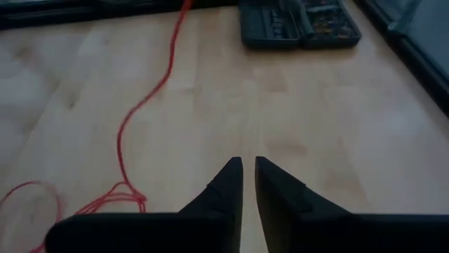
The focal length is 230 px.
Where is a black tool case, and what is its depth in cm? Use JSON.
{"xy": [283, 24], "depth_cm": 37.8}
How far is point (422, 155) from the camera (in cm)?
23.8
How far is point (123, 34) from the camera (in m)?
0.421
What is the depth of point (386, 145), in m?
0.249
